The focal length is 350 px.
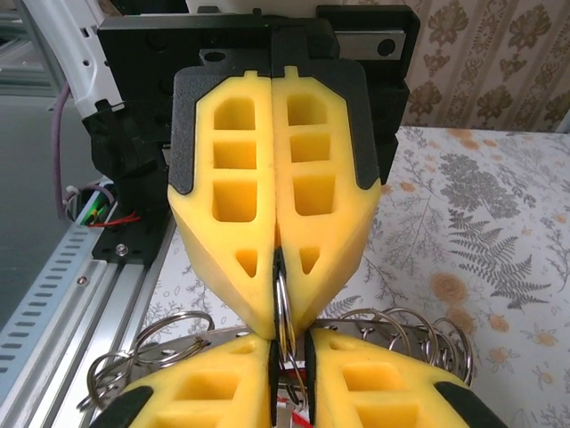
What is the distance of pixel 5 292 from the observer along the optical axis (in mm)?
360

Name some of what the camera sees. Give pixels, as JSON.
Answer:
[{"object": "keyring", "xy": [283, 299]}]

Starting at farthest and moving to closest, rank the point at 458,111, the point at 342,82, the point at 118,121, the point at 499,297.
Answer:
the point at 458,111 > the point at 499,297 > the point at 118,121 > the point at 342,82

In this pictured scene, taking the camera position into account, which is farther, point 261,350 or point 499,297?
point 499,297

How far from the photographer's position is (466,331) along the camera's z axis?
0.346m

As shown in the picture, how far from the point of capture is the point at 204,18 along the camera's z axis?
10.7 cm

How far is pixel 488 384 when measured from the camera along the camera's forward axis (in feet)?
1.013

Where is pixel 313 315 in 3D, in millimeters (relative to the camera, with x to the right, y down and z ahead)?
(6, 24, 83)

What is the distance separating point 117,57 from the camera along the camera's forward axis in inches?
4.22

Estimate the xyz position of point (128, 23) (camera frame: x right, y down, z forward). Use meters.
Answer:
(-0.047, -0.057, 0.103)

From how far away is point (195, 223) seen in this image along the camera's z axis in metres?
0.079

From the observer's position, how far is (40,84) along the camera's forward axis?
0.710 meters

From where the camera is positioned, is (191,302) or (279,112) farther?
(191,302)

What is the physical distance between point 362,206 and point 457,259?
38.4 centimetres

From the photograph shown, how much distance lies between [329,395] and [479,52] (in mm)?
736

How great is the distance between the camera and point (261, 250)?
77 millimetres

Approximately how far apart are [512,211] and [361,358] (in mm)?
504

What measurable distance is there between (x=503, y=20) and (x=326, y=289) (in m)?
0.715
